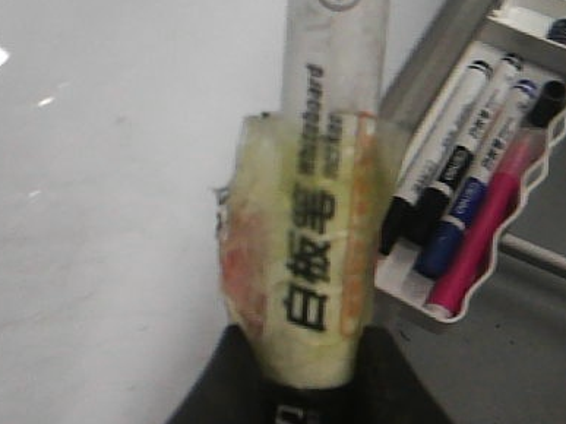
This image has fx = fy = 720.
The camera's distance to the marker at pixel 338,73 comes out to 3.5 inches.
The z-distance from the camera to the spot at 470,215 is 16.0 inches.
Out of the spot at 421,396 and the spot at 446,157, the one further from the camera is the spot at 446,157.
